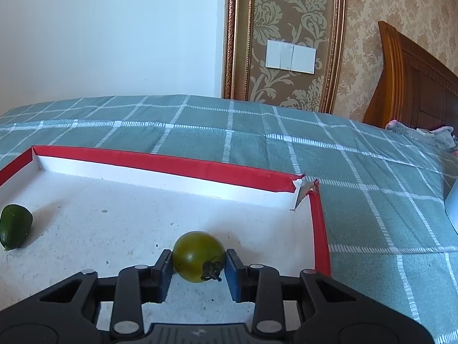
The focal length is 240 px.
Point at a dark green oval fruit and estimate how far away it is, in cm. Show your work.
Location: (197, 254)
Endpoints: (198, 231), (198, 282)
Span in pixels = 282 - 231 = 51 px
Actual span ≈ 3.0 cm
Depth = focal length * actual span / span in pixels = 240 * 3.0 / 51 = 14.1 cm
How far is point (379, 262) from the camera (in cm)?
16.7
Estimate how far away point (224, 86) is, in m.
0.660
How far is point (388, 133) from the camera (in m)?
0.431
